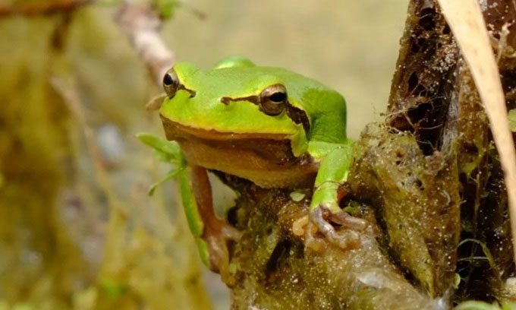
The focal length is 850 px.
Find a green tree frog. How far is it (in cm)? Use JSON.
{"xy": [255, 143], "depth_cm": 8.6}
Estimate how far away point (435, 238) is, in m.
0.072
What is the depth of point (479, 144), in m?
0.071
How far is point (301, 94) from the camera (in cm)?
9.0
